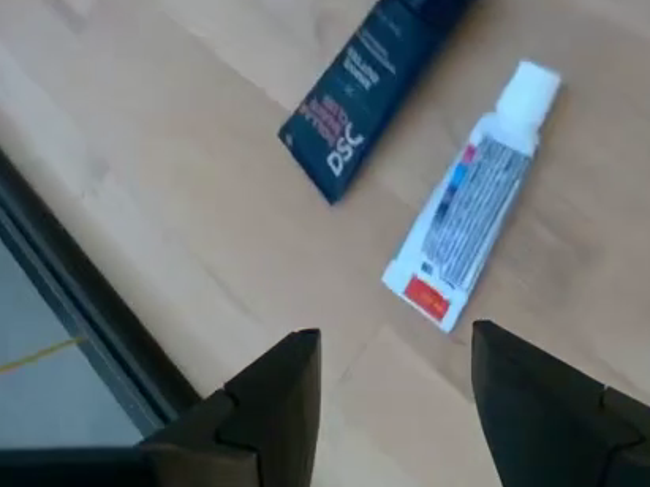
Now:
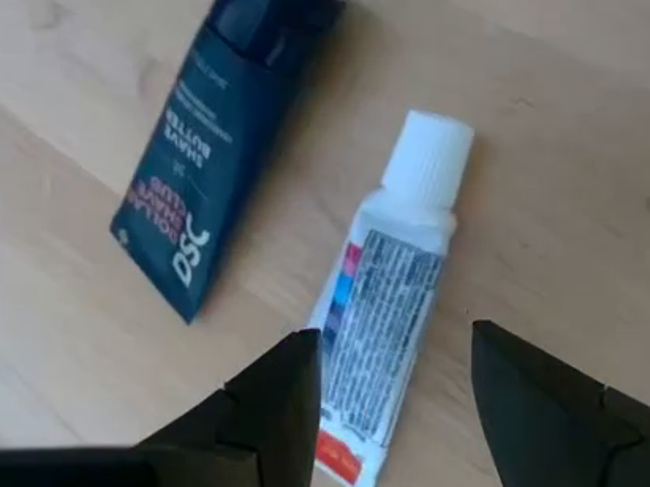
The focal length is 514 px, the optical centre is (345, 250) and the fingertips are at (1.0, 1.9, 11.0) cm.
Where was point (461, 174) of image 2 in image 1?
[549, 106]
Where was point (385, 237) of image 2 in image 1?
[493, 141]
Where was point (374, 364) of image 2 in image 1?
[471, 229]
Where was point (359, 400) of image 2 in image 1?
[456, 256]
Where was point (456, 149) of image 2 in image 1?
[548, 89]
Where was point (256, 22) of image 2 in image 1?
out of view
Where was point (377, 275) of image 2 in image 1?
[484, 166]
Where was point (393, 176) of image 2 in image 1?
[503, 104]
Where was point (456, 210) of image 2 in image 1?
[541, 131]
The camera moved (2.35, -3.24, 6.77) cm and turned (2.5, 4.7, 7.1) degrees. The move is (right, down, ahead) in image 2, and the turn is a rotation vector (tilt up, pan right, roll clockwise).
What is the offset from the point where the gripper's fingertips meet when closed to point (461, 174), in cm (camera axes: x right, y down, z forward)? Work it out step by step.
In image 1: (549, 106)
Lens distortion: small
With the camera's turn undone = (549, 106) rotated by (-2.5, -4.7, -7.1) degrees = (483, 113)
Shift in y = 113 - 174 = -61 px
Pixels from centre = 113 - 250 = -137 px
Depth = (focal length × move down - pixels from centre × move ahead) / shift = (514 × (-3.24) - (-137) × 6.77) / (-61) = (-1665.36 - (-927.49)) / (-61) = -737.87 / (-61) = 12.1 cm
Right of the camera = (x - centre x) × depth / focal length = (461 - 345) × 12.1 / 514 = 2.7 cm
Down from the camera = (y - centre y) × depth / focal length = (174 - 250) × 12.1 / 514 = -1.8 cm
From the fingertips = (right, down, depth) - fingertips = (2.7, -1.8, 12.1) - (1.0, 1.9, 11.0) = (1.7, -3.7, 1.1) cm
Would the fingertips close on that exact spot? no
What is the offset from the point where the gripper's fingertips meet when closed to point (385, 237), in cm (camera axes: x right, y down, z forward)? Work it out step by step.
In image 1: (493, 141)
Lens distortion: small
With the camera's turn undone = (493, 141) rotated by (-2.5, -4.7, -7.1) degrees = (435, 152)
Shift in y = 152 - 237 = -85 px
Pixels from centre = 152 - 250 = -98 px
Depth = (focal length × move down - pixels from centre × move ahead) / shift = (514 × (-3.24) - (-98) × 6.77) / (-85) = (-1665.36 - (-663.46)) / (-85) = -1001.9 / (-85) = 11.8 cm
Right of the camera = (x - centre x) × depth / focal length = (385 - 345) × 11.8 / 514 = 0.9 cm
Down from the camera = (y - centre y) × depth / focal length = (237 - 250) × 11.8 / 514 = -0.3 cm
From the fingertips = (right, down, depth) - fingertips = (0.9, -0.3, 11.8) - (1.0, 1.9, 11.0) = (-0.1, -2.2, 0.8) cm
Would the fingertips close on that exact spot? no
